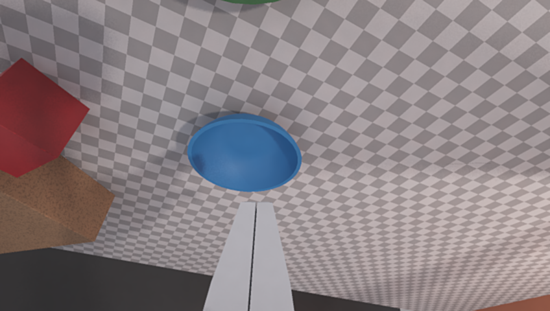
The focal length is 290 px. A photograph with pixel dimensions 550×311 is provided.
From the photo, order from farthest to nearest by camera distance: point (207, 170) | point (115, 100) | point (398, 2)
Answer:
point (207, 170) → point (115, 100) → point (398, 2)

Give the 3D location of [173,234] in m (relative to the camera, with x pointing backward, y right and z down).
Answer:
(-0.380, -0.134, 0.104)

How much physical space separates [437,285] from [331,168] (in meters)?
0.418

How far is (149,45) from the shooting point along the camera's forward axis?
0.175 m

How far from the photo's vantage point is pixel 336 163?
10.19 inches

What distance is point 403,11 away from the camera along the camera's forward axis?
15.7 centimetres

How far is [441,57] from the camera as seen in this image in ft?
0.580

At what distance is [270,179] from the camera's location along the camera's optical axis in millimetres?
246

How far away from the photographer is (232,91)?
200 millimetres

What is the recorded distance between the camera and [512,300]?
1.912ft

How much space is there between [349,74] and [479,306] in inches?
27.82

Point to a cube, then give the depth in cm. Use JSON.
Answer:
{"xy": [34, 118], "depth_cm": 17.9}

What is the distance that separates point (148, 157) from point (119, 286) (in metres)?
0.442

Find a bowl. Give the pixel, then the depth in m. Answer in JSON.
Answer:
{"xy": [244, 153], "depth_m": 0.244}

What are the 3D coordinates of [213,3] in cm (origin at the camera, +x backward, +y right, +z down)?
(-15.6, -3.3, -8.2)

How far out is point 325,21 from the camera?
162mm

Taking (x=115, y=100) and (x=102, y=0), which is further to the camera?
(x=115, y=100)

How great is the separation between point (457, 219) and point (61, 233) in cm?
41.2

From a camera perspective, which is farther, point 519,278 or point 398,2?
point 519,278
